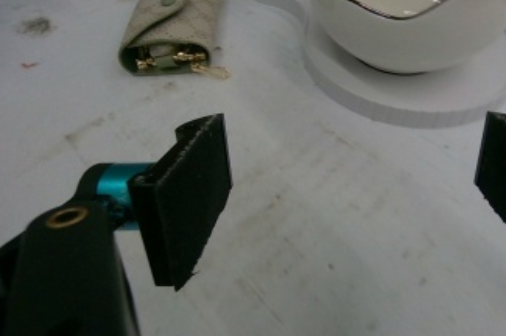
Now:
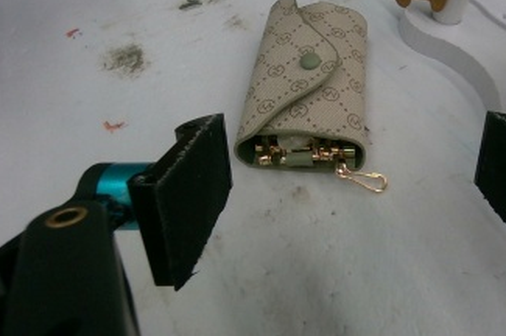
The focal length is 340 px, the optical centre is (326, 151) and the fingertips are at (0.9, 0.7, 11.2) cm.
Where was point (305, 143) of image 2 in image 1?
[167, 50]
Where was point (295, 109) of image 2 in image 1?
[157, 29]
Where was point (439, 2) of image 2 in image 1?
out of view
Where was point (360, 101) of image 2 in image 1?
[207, 25]
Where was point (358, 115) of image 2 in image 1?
[204, 31]
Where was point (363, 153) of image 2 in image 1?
[209, 53]
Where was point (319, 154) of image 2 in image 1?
[178, 55]
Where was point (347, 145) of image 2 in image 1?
[198, 51]
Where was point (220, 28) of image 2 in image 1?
[113, 2]
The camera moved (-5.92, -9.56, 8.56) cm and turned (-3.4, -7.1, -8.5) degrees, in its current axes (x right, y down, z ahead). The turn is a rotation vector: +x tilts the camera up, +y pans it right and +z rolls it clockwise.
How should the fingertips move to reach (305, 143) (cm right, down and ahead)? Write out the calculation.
In image 1: (167, 50)
Lens distortion: small
Without the rotation = (167, 50) rotated by (3.4, 7.1, 8.5) degrees = (230, 14)
Disparity in y = 14 - 143 = -129 px
Pixels from centre = 14 - 151 = -137 px
Depth = (focal length · move down - pixels from centre · move ahead) / disparity = (340 · (-9.56) - (-137) · 8.56) / (-129) = (-3250.4 - (-1172.72)) / (-129) = -2077.68 / (-129) = 16.1 cm
Right of the camera = (x - centre x) · depth / focal length = (305 - 326) · 16.1 / 340 = -1.0 cm
Down from the camera = (y - centre y) · depth / focal length = (143 - 151) · 16.1 / 340 = -0.4 cm
Offset = (right, down, depth) - fingertips = (-1.0, -0.4, 16.1) - (0.9, 0.7, 11.2) = (-1.9, -1.1, 4.9) cm
Between the fingers? no
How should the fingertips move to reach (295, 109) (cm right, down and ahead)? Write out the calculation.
In image 1: (157, 29)
Lens distortion: small
Without the rotation = (157, 29) rotated by (3.4, 7.1, 8.5) degrees = (224, -8)
Disparity in y = -8 - 109 = -117 px
Pixels from centre = -8 - 151 = -159 px
Depth = (focal length · move down - pixels from centre · move ahead) / disparity = (340 · (-9.56) - (-159) · 8.56) / (-117) = (-3250.4 - (-1361.04)) / (-117) = -1889.36 / (-117) = 16.1 cm
Right of the camera = (x - centre x) · depth / focal length = (295 - 326) · 16.1 / 340 = -1.5 cm
Down from the camera = (y - centre y) · depth / focal length = (109 - 151) · 16.1 / 340 = -2.0 cm
Offset = (right, down, depth) - fingertips = (-1.5, -2.0, 16.1) - (0.9, 0.7, 11.2) = (-2.4, -2.7, 4.9) cm
Between the fingers? no
